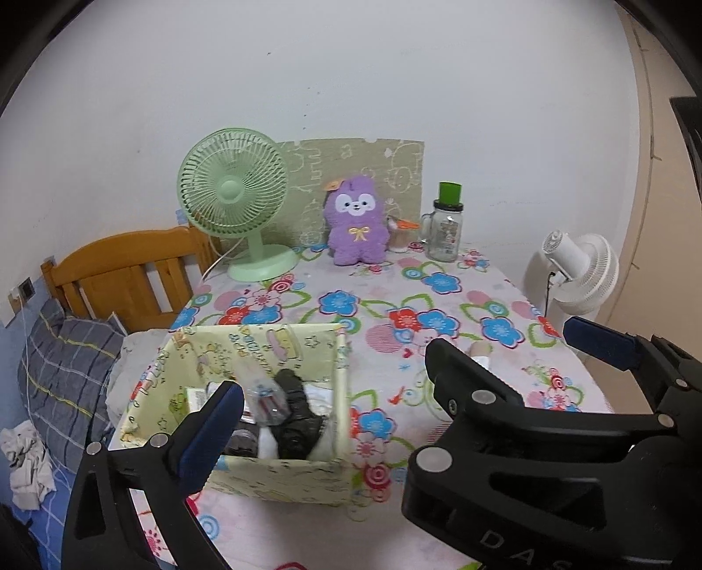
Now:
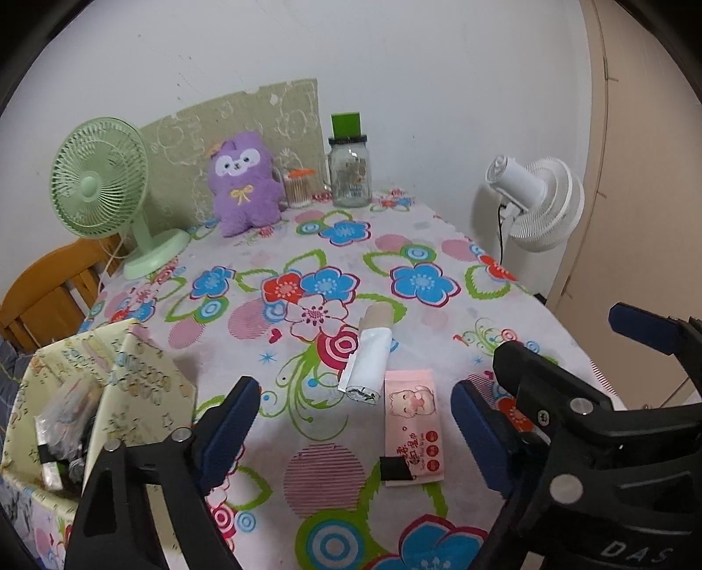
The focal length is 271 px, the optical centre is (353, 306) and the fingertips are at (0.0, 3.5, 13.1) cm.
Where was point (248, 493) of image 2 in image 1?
[402, 456]
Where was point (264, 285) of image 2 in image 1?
[389, 314]
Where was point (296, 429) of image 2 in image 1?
[433, 415]
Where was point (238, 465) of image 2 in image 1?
[393, 437]
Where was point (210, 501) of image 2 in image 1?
[370, 463]
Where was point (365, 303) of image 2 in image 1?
[467, 340]
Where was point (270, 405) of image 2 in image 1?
[411, 398]
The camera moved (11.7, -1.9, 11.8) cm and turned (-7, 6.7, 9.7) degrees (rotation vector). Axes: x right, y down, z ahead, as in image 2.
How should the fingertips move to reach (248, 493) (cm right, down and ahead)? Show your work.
Same point in image 1: (402, 456)
Lens distortion: too large to triangulate
Estimated depth ~ 14.7 cm
Right of the camera ~ -7.4 cm
Down from the camera ~ 13.3 cm
Offset = (right, down, depth) - fingertips = (-7.4, 13.3, 14.7) - (0.0, 3.5, 13.1) = (-7.4, 9.8, 1.6) cm
Would closing now pinch that exact spot? no
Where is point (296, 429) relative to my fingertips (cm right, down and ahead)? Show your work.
Same point in image 1: (433, 415)
Lens distortion: too large to triangulate
Estimated depth ~ 18.7 cm
Right of the camera ~ -4.3 cm
Down from the camera ~ 9.4 cm
Offset = (right, down, depth) - fingertips = (-4.3, 9.4, 18.7) - (0.0, 3.5, 13.1) = (-4.3, 5.9, 5.6) cm
Would closing now pinch that exact spot? no
